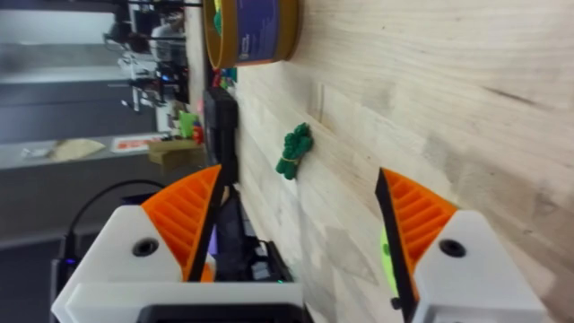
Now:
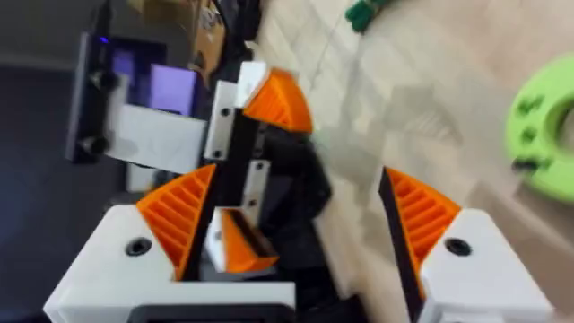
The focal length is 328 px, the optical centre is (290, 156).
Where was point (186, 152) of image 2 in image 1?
out of view
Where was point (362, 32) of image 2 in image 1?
[295, 178]
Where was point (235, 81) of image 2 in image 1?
[232, 218]
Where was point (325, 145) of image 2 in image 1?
[299, 280]
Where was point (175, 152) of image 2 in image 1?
out of view
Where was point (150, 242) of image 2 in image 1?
on the gripper
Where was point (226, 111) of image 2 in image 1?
hidden
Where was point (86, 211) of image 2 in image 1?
out of view
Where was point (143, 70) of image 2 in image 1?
hidden
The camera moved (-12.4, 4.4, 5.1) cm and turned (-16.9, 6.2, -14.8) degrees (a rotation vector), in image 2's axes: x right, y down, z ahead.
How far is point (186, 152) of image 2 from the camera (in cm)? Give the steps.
Same point in image 1: out of view, so can't triangulate
Depth ~ 32.4 cm
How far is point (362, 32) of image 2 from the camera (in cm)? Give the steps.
Same point in image 1: (295, 178)
Lens distortion: small
With the camera's turn undone = (295, 178) rotated by (16.9, -6.2, 14.8) degrees = (266, 77)
Shift in x = 266 - 362 = -96 px
Pixels from centre = 266 - 290 = -24 px
Depth = (focal length * move right - pixels from centre * move ahead) / shift = (328 * (-12.4) - (-24) * 5.1) / (-96) = (-4067.2 - (-122.4)) / (-96) = -3944.8 / (-96) = 41.1 cm
